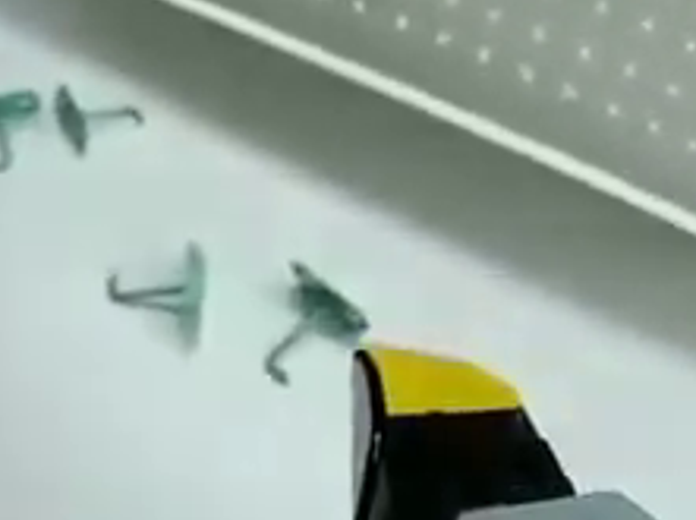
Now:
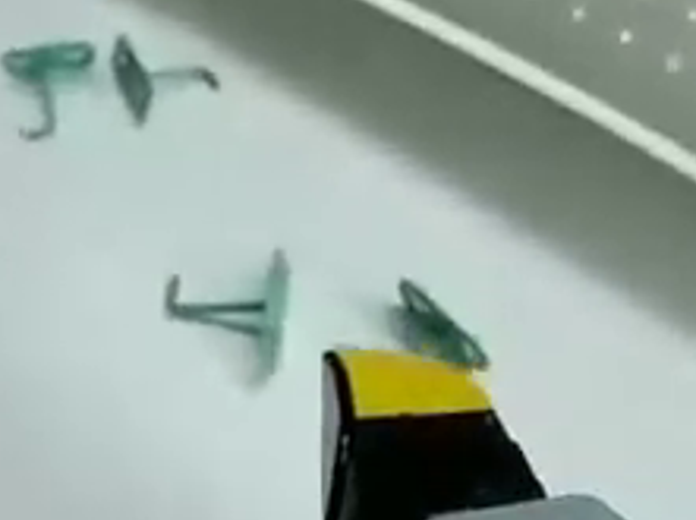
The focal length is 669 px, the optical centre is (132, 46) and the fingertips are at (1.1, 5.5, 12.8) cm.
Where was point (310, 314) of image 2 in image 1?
[228, 299]
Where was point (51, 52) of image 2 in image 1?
[4, 100]
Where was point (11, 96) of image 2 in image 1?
out of view
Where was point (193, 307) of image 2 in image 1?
[130, 293]
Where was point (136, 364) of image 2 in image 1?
[84, 356]
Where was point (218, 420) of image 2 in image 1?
[158, 403]
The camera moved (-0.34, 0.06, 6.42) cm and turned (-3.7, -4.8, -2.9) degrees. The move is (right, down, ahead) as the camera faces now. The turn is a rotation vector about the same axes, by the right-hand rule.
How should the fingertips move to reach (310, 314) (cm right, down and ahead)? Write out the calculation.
Match in image 1: (228, 299)
Lens distortion: too large to triangulate
Depth ~ 21.5 cm
Right of the camera ~ 6.2 cm
Down from the camera ~ 9.4 cm
Offset = (right, down, depth) - fingertips = (6.2, 9.4, 21.5) - (1.1, 5.5, 12.8) = (5.1, 3.9, 8.7) cm
Would the fingertips close on that exact spot? no
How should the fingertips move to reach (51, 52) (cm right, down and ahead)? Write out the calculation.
Match in image 1: (4, 100)
Lens distortion: small
Corrected for the turn = (4, 100) rotated by (3.7, 4.8, 2.9) degrees = (60, 51)
Parallax in x = 60 - 51 = 9 px, too small to triangulate
Depth ~ 31.2 cm
Right of the camera = (x - centre x) * depth / focal length = (51 - 132) * 31.2 / 669 = -3.8 cm
Down from the camera = (y - centre y) * depth / focal length = (52 - 46) * 31.2 / 669 = 0.3 cm
Offset = (right, down, depth) - fingertips = (-3.8, 0.3, 31.2) - (1.1, 5.5, 12.8) = (-4.9, -5.2, 18.4) cm
Would the fingertips close on that exact spot? no
